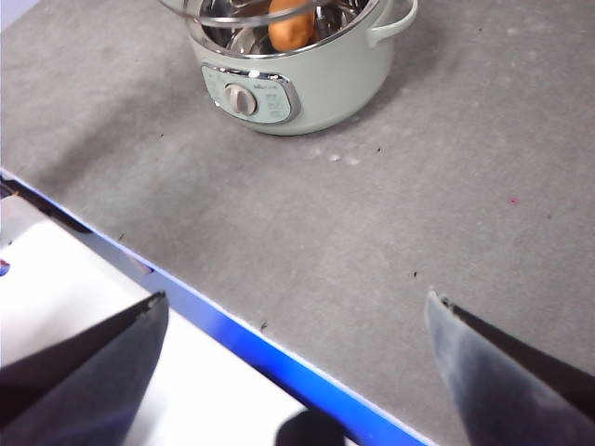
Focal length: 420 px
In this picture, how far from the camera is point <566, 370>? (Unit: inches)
3.5 inches
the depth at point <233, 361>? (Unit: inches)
16.4 inches
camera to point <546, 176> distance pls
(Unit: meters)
0.447 meters
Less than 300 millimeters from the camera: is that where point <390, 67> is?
No
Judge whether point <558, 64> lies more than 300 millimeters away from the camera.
Yes
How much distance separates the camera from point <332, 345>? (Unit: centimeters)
39.9 centimeters
